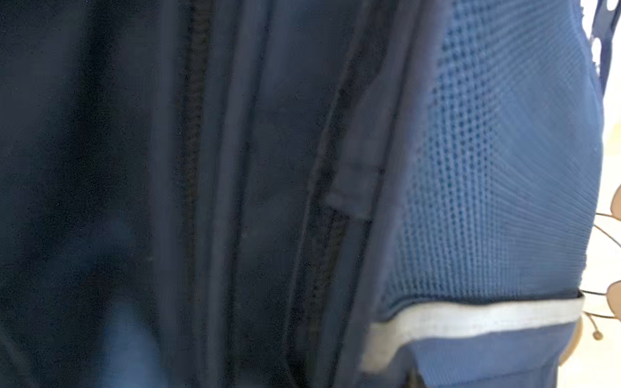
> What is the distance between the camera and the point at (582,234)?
I'd estimate 5.3 inches.
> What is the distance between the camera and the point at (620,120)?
I'd estimate 23.4 inches.
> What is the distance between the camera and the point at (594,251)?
I'd estimate 22.9 inches.
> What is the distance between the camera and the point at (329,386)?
I'd estimate 3.0 inches.
